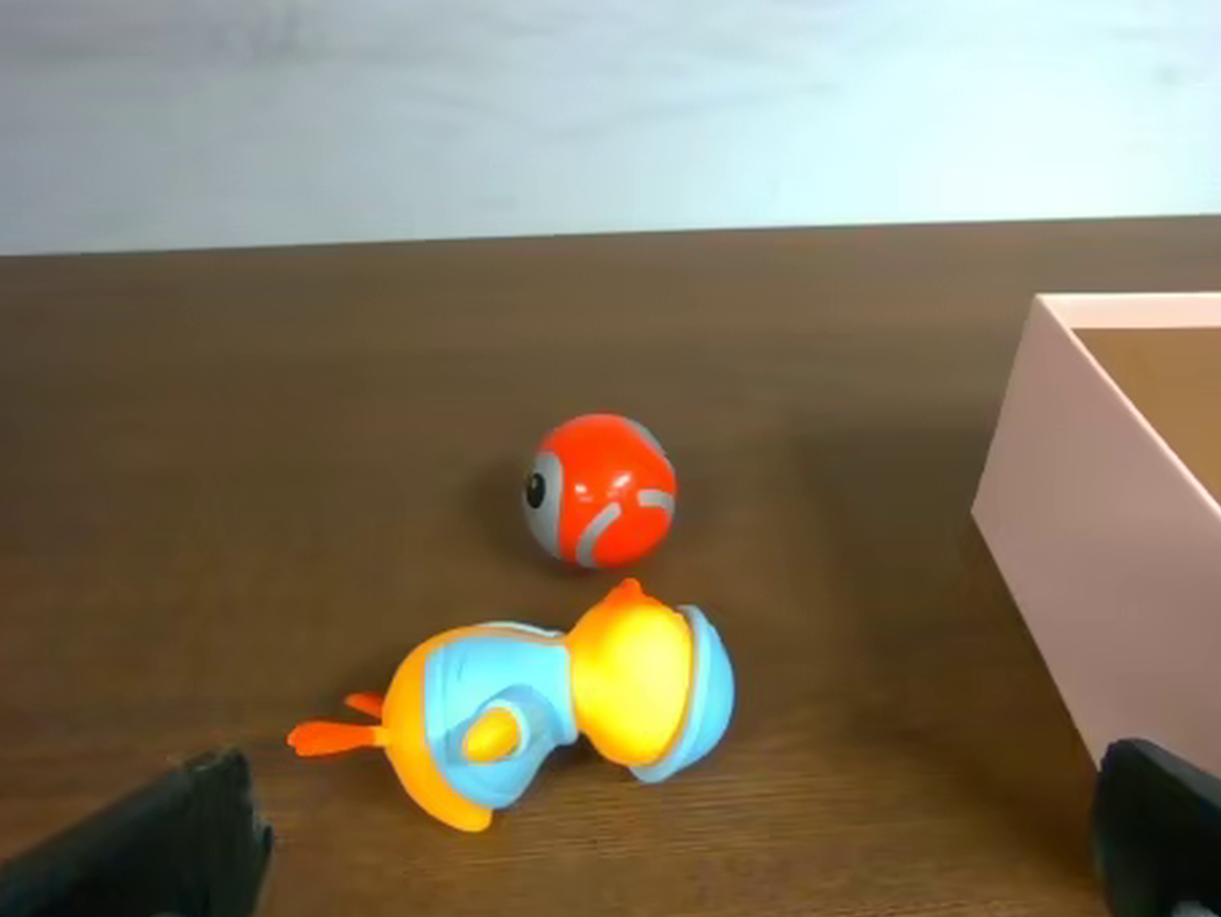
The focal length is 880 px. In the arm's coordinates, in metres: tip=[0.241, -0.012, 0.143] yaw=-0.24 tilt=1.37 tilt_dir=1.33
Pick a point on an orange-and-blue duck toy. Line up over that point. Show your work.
Orange-and-blue duck toy: at (541, 711)
Spot straight below the gripper: below the picture
Gap right in the picture ≈ -0.038 m
Gap up in the picture ≈ 0.097 m
Picture right, in the arm's axes = (cos(yaw), sin(yaw)) = (cos(-0.24), sin(-0.24)) = (0.971, -0.238)
Picture up, in the arm's axes = (-sin(yaw), cos(yaw)) = (0.238, 0.971)
Move = gap right · picture right + gap up · picture up = -0.038 · (0.971, -0.238) + 0.097 · (0.238, 0.971) = (-0.014, 0.103) m
Target = tip + move = (0.241, -0.012) + (-0.014, 0.103) = (0.227, 0.091) m
Distance to move = √((-0.014)² + 0.103²) = 0.104 m
Already lined up (within 0.02 m)? 0.104 ≥ 0.02, so no
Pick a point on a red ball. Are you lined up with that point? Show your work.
Red ball: at (603, 493)
Spot straight below the gripper: below the picture
Gap right in the picture ≈ -0.029 m
Gap up in the picture ≈ 0.189 m
Picture right, in the arm's axes = (cos(yaw), sin(yaw)) = (cos(-0.24), sin(-0.24)) = (0.971, -0.238)
Picture up, in the arm's axes = (-sin(yaw), cos(yaw)) = (0.238, 0.971)
Move = gap right · picture right + gap up · picture up = -0.029 · (0.971, -0.238) + 0.189 · (0.238, 0.971) = (0.017, 0.190) m
Target = tip + move = (0.241, -0.012) + (0.017, 0.190) = (0.258, 0.178) m
Distance to move = √(0.017² + 0.190²) = 0.191 m
Lined up (within 0.02 m)? 0.191 ≥ 0.02, so no
